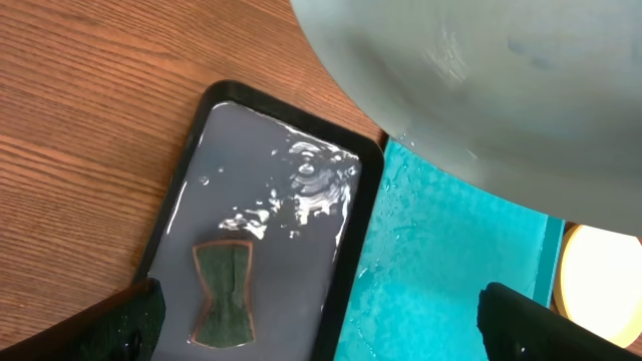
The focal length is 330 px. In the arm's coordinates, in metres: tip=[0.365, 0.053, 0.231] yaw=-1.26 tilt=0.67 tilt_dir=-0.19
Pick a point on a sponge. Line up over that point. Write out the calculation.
Sponge: at (224, 330)
Where the gripper would land: (238, 244)
Offset right in the image ≈ -0.008 m
Offset up in the image ≈ -0.075 m
Image right, in the arm's axes = (cos(yaw), sin(yaw)) = (cos(-1.26), sin(-1.26)) = (0.306, -0.952)
Image up, in the arm's axes = (-sin(yaw), cos(yaw)) = (0.952, 0.306)
Move = offset right × image right + offset up × image up = -0.008 × (0.306, -0.952) + (-0.075) × (0.952, 0.306) = (-0.074, -0.015) m
Goal = tip + move = (0.365, 0.053) + (-0.074, -0.015) = (0.291, 0.038) m
Distance to move = √((-0.074)² + (-0.015)²) = 0.076 m
Lined up before the move (within 0.02 m)? 0.076 ≥ 0.02, so no
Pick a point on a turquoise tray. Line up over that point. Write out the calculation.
Turquoise tray: at (455, 240)
Where the gripper would land: (238, 244)
Offset right in the image ≈ 0.266 m
Offset up in the image ≈ -0.002 m
Image right, in the arm's axes = (cos(yaw), sin(yaw)) = (cos(-1.26), sin(-1.26)) = (0.306, -0.952)
Image up, in the arm's axes = (-sin(yaw), cos(yaw)) = (0.952, 0.306)
Move = offset right × image right + offset up × image up = 0.266 × (0.306, -0.952) + (-0.002) × (0.952, 0.306) = (0.079, -0.254) m
Goal = tip + move = (0.365, 0.053) + (0.079, -0.254) = (0.444, -0.201) m
Distance to move = √(0.079² + (-0.254)²) = 0.266 m
Lined up before the move (within 0.02 m)? 0.266 ≥ 0.02, so no
